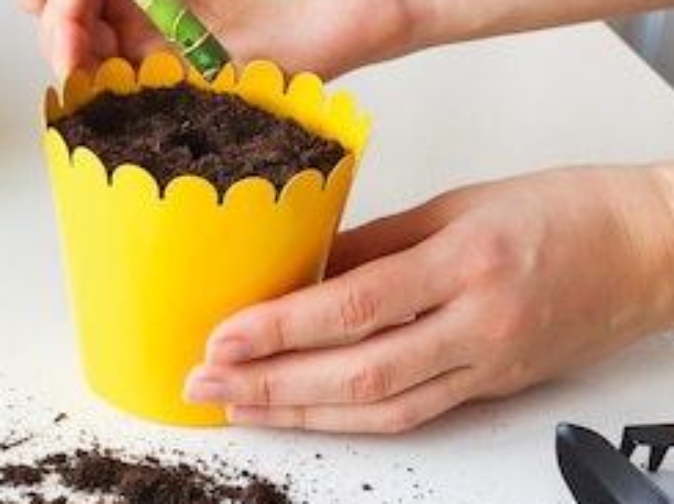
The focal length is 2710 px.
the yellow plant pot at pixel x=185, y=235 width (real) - 10.4 centimetres
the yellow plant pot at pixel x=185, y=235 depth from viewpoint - 99.2 centimetres
